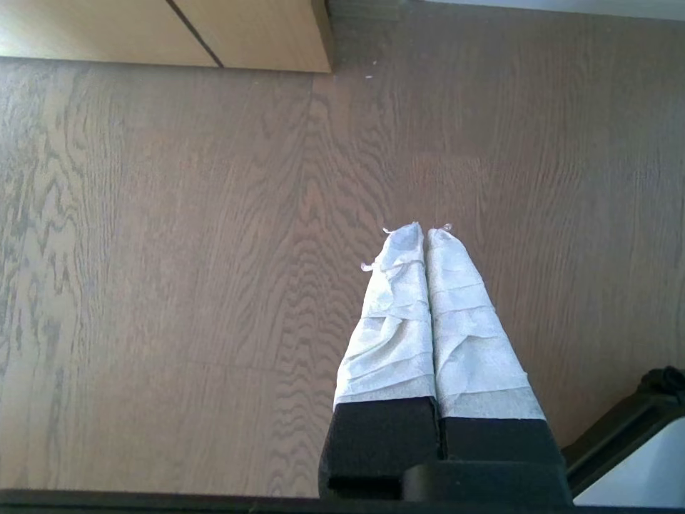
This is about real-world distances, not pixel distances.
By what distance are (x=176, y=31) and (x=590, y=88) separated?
1.903 ft

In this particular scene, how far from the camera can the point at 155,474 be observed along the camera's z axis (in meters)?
0.684

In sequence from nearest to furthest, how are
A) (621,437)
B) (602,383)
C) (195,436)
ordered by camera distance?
(621,437) → (602,383) → (195,436)

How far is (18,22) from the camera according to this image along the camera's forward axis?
2.099 ft

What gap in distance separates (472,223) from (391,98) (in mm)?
222

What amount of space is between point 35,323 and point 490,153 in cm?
72.0

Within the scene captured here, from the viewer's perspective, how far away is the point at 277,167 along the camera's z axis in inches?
27.68

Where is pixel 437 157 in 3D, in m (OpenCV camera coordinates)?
(0.140, -0.146, 0.679)

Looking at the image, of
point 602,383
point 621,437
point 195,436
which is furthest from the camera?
point 195,436

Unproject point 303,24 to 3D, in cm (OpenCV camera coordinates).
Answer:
(-4.6, -28.0, 56.8)

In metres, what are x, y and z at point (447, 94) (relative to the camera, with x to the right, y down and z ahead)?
(0.157, -0.241, 0.685)

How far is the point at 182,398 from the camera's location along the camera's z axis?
0.689m

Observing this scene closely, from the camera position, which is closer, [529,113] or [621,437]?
[621,437]

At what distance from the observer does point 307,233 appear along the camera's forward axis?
2.263ft

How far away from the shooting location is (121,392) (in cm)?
70.0

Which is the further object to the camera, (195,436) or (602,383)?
(195,436)

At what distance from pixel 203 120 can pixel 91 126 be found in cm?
17.3

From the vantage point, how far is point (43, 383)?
2.342ft

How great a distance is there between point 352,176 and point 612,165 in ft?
1.245

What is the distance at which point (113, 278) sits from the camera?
2.345 ft

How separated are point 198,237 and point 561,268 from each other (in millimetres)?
531

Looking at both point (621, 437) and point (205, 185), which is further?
point (205, 185)

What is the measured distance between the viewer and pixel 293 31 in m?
0.584
